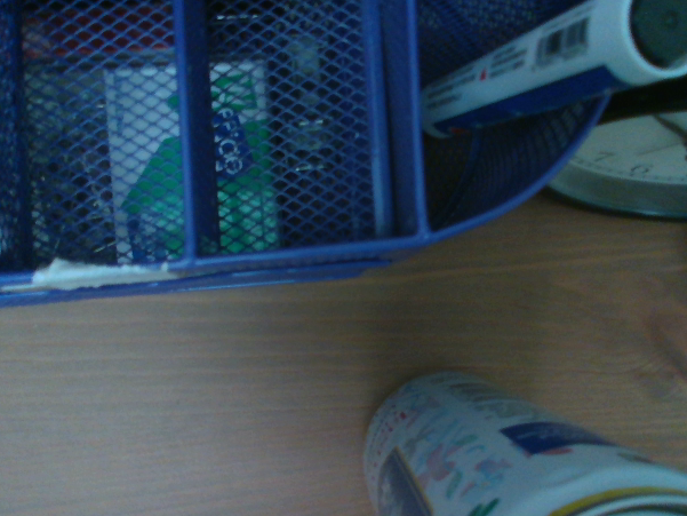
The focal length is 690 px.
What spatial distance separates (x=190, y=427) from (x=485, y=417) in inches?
4.59

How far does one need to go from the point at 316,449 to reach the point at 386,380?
0.036 meters

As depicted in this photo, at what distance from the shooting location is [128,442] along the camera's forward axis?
0.254m

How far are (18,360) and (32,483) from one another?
4.4 centimetres

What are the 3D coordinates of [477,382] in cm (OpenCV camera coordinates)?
(4.6, 4.3, 23.8)

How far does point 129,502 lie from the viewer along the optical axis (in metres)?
0.253

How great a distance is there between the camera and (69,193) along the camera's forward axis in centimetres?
24.4

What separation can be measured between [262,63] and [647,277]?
0.553 ft

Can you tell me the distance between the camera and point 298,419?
0.849 ft

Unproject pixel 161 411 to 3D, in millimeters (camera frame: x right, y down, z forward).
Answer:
(-66, 56, 256)

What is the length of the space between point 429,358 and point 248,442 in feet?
0.243

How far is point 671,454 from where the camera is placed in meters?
0.269

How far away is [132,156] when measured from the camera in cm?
24.4

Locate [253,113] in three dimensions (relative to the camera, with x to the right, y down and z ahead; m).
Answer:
(-0.032, -0.052, 0.248)

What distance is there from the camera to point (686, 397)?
0.888 feet

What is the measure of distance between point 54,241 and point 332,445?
0.123 meters

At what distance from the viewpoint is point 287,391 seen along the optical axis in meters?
0.259

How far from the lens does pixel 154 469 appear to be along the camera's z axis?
0.835 feet
